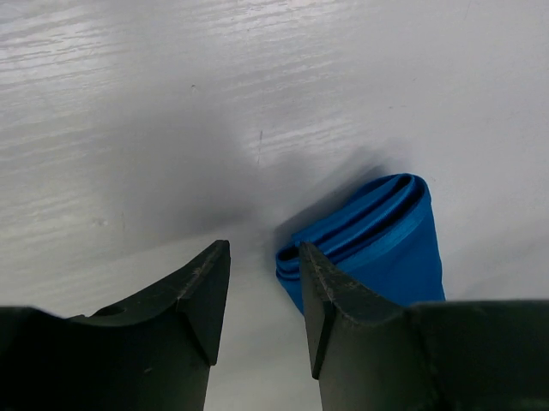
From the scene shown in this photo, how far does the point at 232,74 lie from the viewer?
0.422ft

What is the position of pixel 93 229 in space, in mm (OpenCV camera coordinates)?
(-77, 8, 140)

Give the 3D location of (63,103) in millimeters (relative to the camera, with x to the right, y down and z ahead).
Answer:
(-74, -37, 115)

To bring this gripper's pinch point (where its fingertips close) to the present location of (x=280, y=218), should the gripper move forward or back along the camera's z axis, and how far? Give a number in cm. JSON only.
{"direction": "forward", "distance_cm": 1.9}

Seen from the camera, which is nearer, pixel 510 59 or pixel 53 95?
pixel 53 95

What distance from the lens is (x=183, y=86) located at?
125mm

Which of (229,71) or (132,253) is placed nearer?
(229,71)

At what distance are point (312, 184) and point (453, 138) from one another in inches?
3.29

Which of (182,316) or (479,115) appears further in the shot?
(479,115)

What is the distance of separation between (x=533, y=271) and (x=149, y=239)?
30.4 cm

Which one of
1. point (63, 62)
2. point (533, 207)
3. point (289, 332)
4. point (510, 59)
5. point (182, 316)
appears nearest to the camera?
point (182, 316)

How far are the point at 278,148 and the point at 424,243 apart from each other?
8.9 centimetres

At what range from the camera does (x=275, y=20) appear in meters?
0.12

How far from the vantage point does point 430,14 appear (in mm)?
142

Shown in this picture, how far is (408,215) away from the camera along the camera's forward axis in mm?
154

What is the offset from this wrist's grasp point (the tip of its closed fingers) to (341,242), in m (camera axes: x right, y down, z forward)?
(0.036, -0.001, 0.007)

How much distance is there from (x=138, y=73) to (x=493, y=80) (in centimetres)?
16.9

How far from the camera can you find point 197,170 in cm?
14.3

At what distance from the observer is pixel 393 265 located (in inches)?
6.54

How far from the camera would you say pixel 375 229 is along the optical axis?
0.16 m

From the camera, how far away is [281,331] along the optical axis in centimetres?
21.1

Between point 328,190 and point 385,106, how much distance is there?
48 millimetres

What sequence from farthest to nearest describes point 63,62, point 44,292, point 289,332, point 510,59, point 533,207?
point 533,207 → point 289,332 → point 510,59 → point 44,292 → point 63,62

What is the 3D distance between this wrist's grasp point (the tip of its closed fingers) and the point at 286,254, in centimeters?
2.2

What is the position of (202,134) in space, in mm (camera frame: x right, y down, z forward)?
(-30, -31, 136)

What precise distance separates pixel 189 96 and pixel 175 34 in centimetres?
2.1

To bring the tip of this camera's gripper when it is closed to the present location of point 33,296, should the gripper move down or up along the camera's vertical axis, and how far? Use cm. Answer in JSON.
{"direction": "down", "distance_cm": 2.2}
